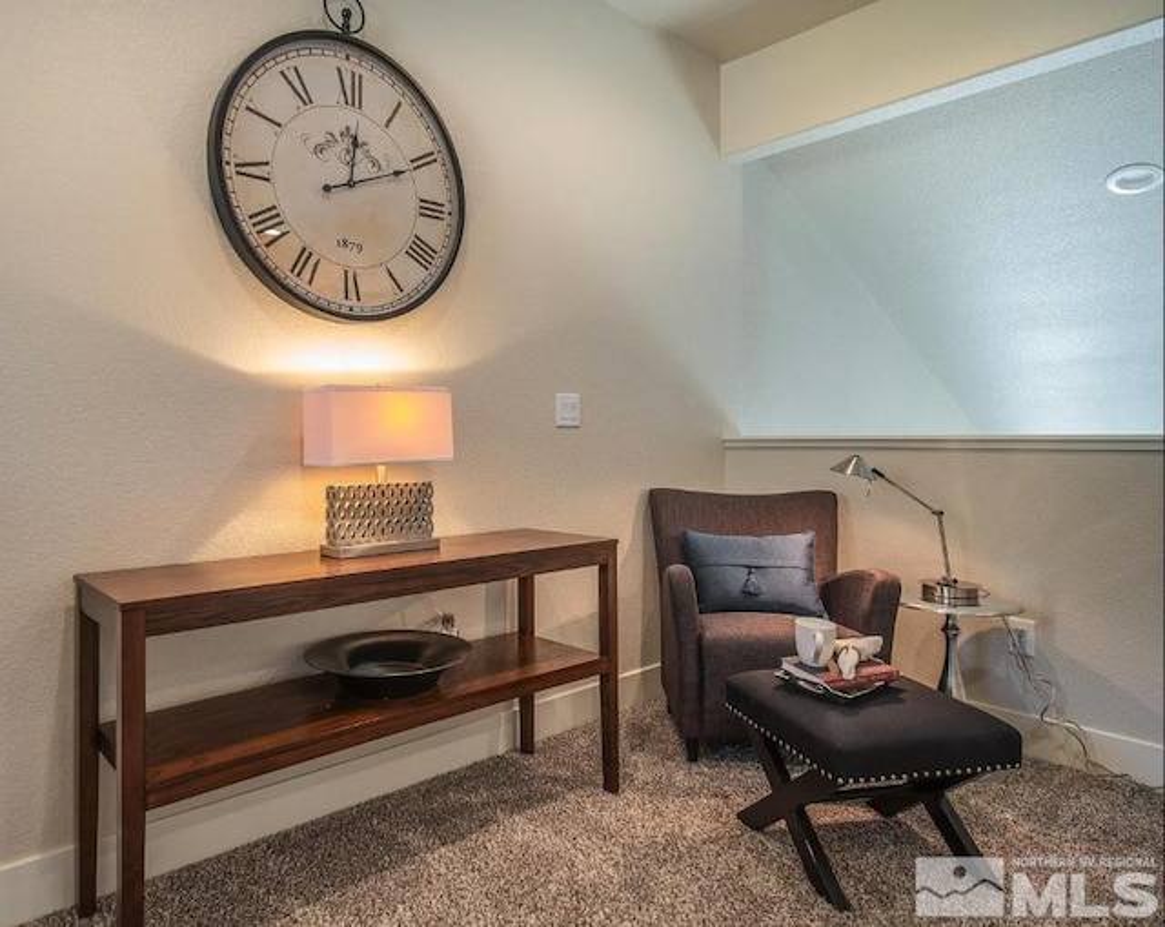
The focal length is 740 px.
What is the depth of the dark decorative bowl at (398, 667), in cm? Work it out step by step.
Endpoints: (304, 661), (470, 652)
Real size: about 39.3 cm
Apparent size = sqrt((470 - 304)^2 + (661 - 652)^2) = 166 px
Distance = focal length * real size / apparent size = 740 * 39.3 / 166 = 175.2 cm
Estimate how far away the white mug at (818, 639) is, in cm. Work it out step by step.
Endpoints: (816, 617), (816, 668)
Real size: about 11.2 cm
Apparent size = 668 - 617 = 51 px
Distance = focal length * real size / apparent size = 740 * 11.2 / 51 = 162.5 cm
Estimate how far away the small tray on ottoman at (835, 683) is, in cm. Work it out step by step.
Endpoints: (775, 674), (898, 678)
Real size: about 26.5 cm
Apparent size = sqrt((898 - 775)^2 + (678 - 674)^2) = 123 px
Distance = focal length * real size / apparent size = 740 * 26.5 / 123 = 159.4 cm
